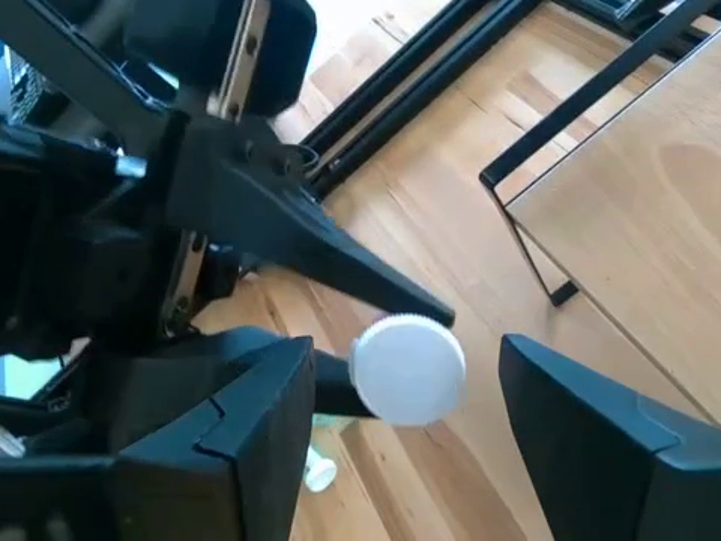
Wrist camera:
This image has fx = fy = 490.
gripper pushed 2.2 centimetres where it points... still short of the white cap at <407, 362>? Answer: No
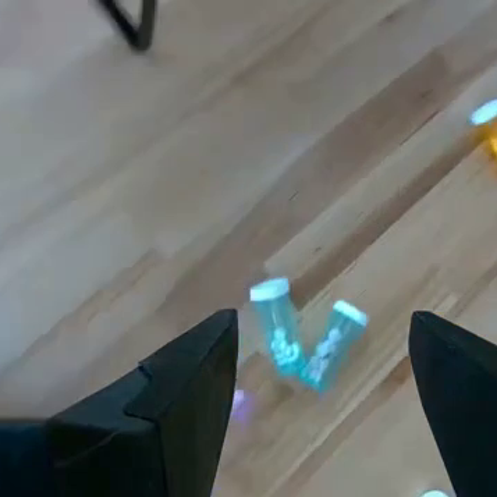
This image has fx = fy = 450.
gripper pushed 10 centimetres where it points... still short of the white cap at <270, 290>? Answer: Yes
